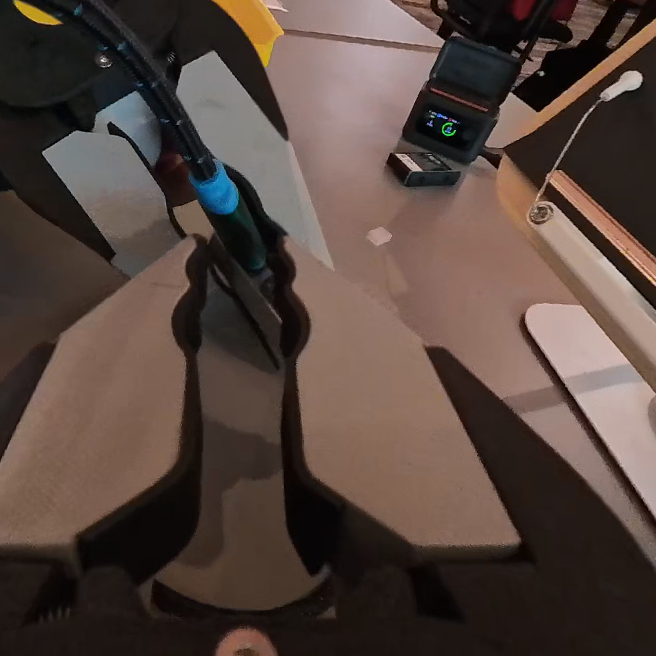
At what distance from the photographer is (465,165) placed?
1.774 ft

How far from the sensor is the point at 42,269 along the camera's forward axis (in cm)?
27.6

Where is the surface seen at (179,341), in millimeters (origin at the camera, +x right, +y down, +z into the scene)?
(-28, 2, 94)

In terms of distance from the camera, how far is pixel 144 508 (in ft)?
0.218

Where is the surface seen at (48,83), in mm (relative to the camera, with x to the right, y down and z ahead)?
(-89, -77, 152)

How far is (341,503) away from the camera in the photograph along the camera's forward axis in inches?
2.80

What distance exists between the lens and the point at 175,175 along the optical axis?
0.209m

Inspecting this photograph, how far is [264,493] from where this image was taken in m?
0.239

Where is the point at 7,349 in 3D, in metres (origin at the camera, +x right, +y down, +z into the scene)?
(-0.155, 0.010, 0.237)

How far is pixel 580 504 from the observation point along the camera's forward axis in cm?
7.7

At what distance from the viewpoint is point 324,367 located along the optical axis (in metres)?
0.092

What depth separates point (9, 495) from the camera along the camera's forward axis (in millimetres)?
65
